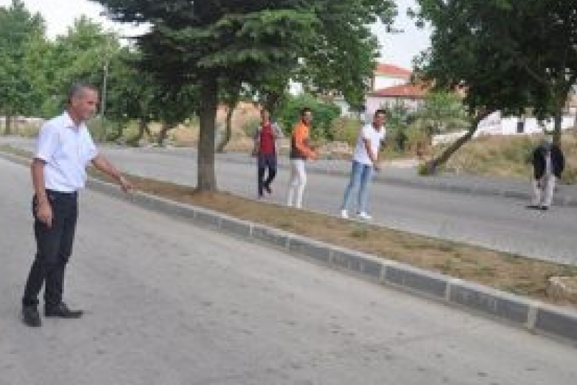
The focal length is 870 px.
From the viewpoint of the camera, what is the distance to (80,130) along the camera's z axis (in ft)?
21.2

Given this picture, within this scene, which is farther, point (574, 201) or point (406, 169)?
point (406, 169)

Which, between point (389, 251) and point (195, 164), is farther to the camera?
point (195, 164)

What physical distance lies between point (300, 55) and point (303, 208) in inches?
110

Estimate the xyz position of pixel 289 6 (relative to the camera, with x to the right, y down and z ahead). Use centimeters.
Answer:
(1, -306, 1424)

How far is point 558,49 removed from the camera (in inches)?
974

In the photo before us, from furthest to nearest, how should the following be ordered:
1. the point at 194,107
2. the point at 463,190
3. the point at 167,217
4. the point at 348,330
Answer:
1. the point at 463,190
2. the point at 194,107
3. the point at 167,217
4. the point at 348,330

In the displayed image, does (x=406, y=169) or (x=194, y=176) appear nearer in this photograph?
(x=194, y=176)

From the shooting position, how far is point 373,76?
38531 mm

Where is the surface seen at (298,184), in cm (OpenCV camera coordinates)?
(18, -15, 1520)

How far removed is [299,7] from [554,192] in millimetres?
11872

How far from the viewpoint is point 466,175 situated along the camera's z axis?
31.0 metres

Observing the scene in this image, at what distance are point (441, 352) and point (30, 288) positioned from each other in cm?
301

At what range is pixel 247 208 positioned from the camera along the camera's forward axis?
14.0m

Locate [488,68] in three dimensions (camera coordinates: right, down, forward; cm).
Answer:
(607, -377, 2631)

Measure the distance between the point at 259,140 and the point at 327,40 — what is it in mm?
2611

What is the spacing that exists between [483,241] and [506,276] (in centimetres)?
402

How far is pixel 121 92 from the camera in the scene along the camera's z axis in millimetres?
53612

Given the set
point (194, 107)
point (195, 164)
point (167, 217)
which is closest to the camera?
point (167, 217)

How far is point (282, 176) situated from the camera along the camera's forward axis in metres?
26.9

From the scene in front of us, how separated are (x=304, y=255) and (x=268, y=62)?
459 centimetres

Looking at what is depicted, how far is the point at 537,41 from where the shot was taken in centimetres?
2514

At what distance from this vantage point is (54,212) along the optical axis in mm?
6307
